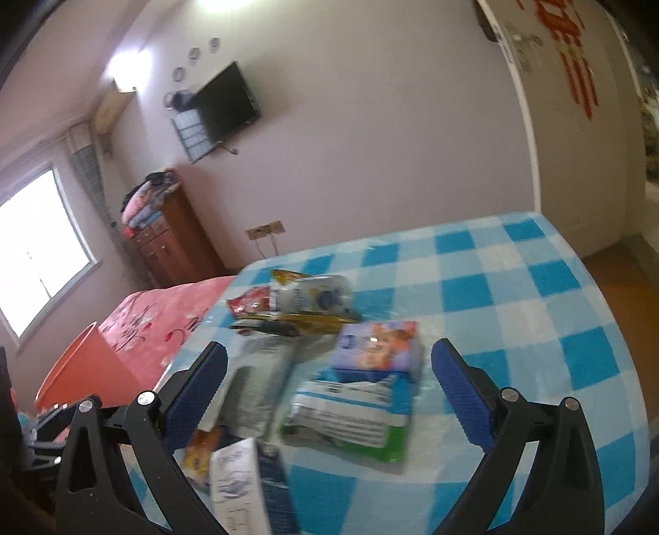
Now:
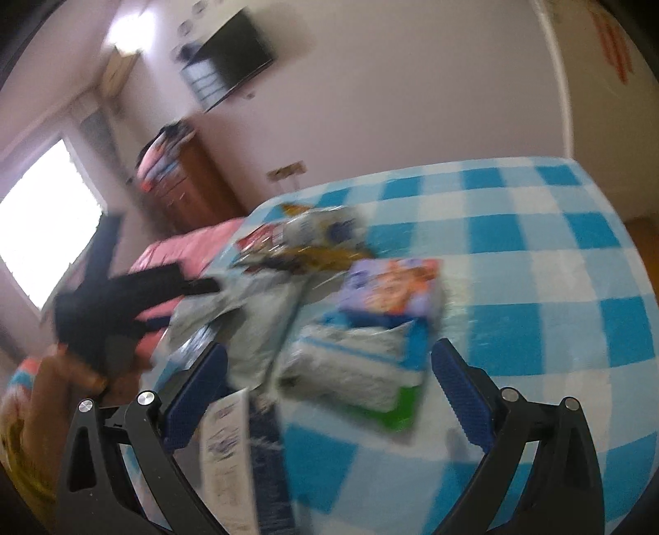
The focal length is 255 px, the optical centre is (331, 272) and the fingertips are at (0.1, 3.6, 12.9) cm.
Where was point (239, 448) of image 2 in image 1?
[251, 488]
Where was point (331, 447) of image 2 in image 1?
[332, 482]
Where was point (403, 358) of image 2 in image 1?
[390, 404]
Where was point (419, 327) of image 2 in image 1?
[402, 379]
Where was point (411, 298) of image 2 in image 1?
[394, 355]
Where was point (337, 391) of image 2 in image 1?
[335, 435]
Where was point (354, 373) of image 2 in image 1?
[349, 418]
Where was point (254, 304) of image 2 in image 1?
[251, 362]
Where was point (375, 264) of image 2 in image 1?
[360, 327]
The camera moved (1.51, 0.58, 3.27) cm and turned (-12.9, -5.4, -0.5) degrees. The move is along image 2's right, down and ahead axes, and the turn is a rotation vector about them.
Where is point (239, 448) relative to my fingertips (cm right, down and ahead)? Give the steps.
Match in image 1: (251, 488)
Lens distortion: too large to triangulate
Depth ≈ 12.5 cm
Right of the camera ≈ -5.8 cm
Down from the camera ≈ 11.2 cm
Offset = (right, down, depth) - fingertips = (-5.8, 11.2, 12.5) - (0.1, 3.6, 12.9) = (-5.9, 7.6, -0.4) cm
Between the fingers? no
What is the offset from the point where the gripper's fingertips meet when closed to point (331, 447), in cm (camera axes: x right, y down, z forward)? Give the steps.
Match in image 1: (332, 482)
Lens distortion: too large to triangulate
Depth ≈ 14.2 cm
Right of the camera ≈ 0.0 cm
Down from the camera ≈ 11.8 cm
Offset = (right, down, depth) - fingertips = (0.0, 11.8, 14.2) - (0.1, 3.6, 12.9) = (-0.1, 8.2, 1.3) cm
Between the fingers? no
